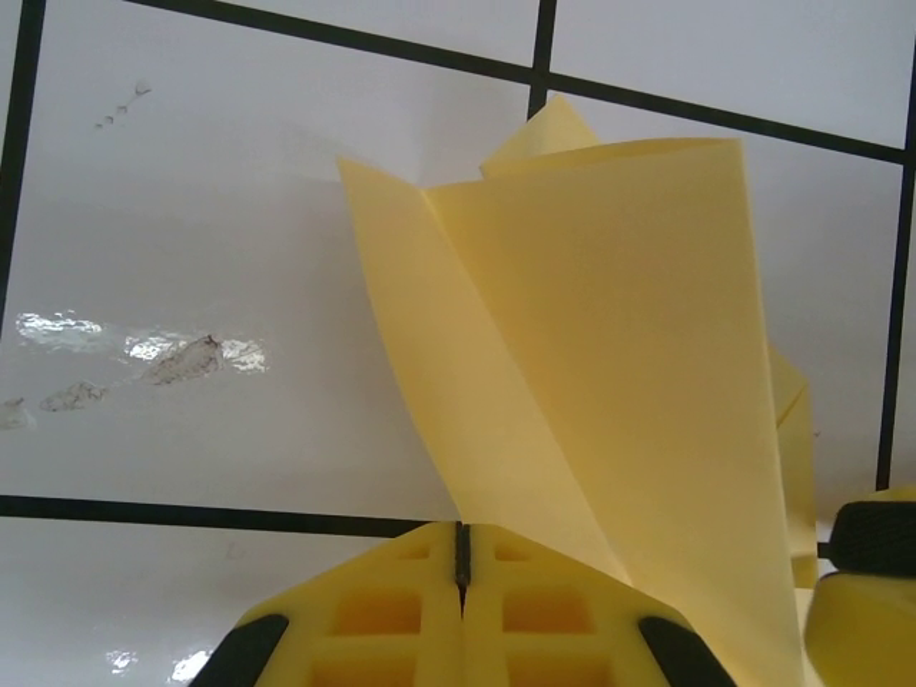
1. Question for the scene: gripper goes 2.6 centimetres ahead in its facing direction — is the plane near x=616, y=358 still beyond it? Return a boolean.
true
2. How far sideways must you move the gripper to be aligned with the plane near x=616, y=358?
3.4 centimetres right
